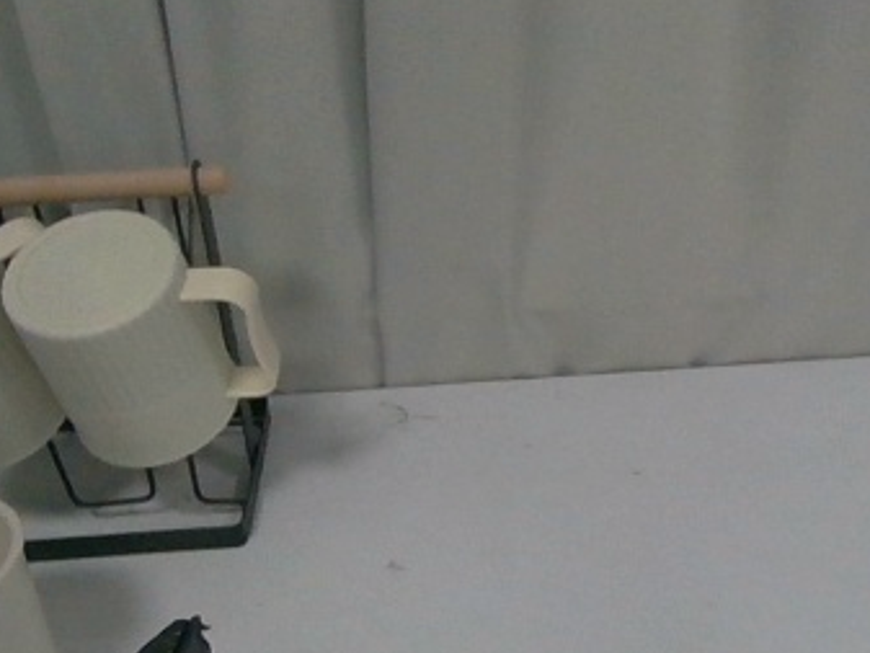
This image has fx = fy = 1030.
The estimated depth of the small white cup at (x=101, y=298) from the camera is 429 mm.
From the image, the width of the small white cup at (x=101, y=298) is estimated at 92 mm.
